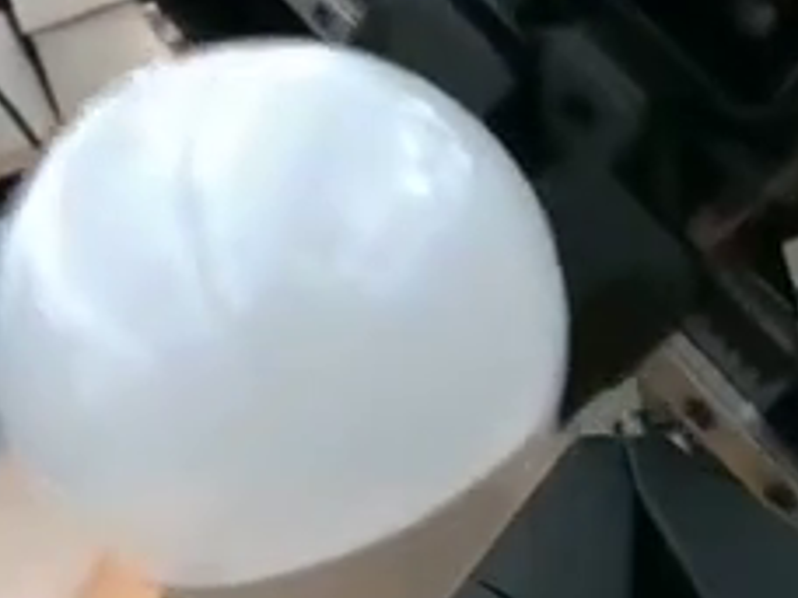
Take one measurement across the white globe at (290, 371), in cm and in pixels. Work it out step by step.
Physical size ≈ 6.5 cm
Edges: (180, 61), (355, 552)
Size in pixels = √((355 − 180)² + (552 − 61)²) = 521 px
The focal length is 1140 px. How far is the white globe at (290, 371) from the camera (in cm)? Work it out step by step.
Distance from the camera = focal length × physical size / size in pixels = 1140 × 6.5 / 521 = 14.2 cm
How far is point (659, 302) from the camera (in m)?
0.204
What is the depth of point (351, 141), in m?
0.138
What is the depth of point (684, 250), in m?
0.217
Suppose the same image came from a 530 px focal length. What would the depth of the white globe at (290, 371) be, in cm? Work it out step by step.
Distance from the camera = focal length × physical size / size in pixels = 530 × 6.5 / 521 = 6.6 cm
